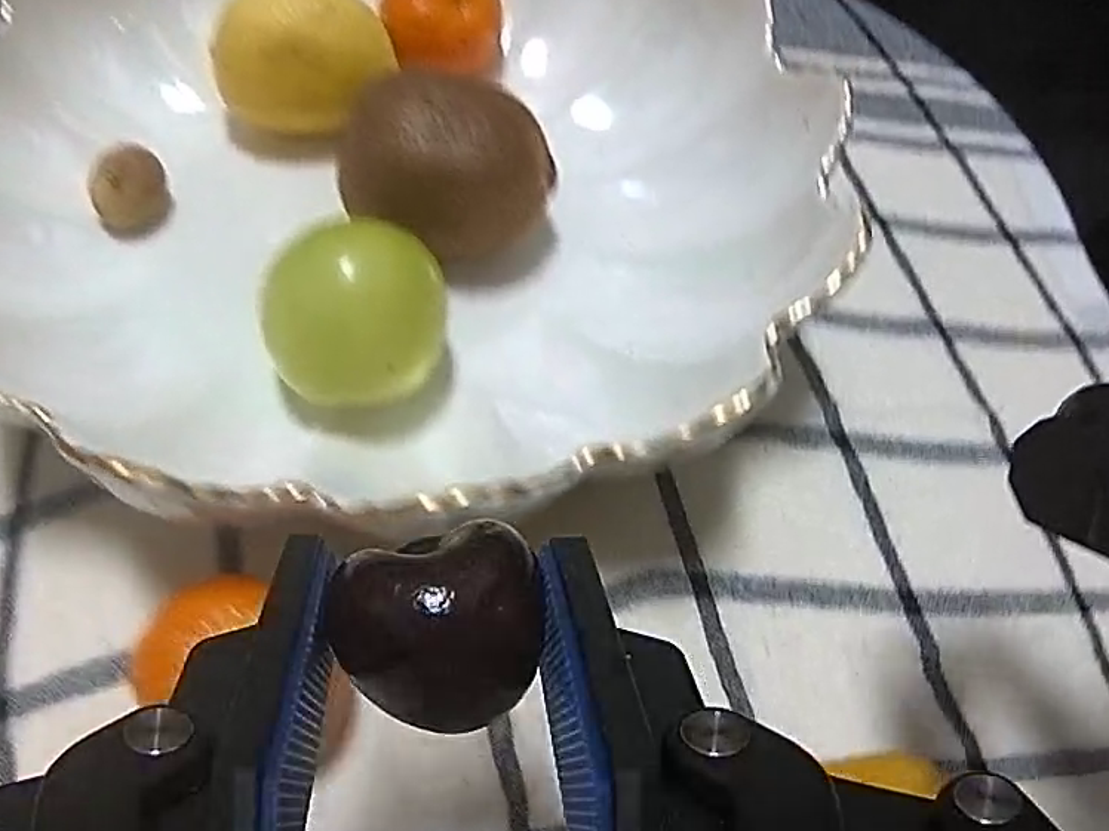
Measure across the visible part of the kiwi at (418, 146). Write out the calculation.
Actual size ≈ 6.3 cm
Edge pixels: (350, 112), (543, 210)
Apparent size = √((543 - 350)² + (210 - 112)²) = 216 px
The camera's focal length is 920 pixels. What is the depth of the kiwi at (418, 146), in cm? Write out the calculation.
Depth = focal length · actual size / apparent size = 920 · 6.3 / 216 = 26.8 cm
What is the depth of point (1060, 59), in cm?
51.8
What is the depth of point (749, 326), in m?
0.225
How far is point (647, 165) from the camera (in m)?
0.309
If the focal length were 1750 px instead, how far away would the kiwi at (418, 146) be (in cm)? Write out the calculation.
Depth = focal length · actual size / apparent size = 1750 · 6.3 / 216 = 51.0 cm
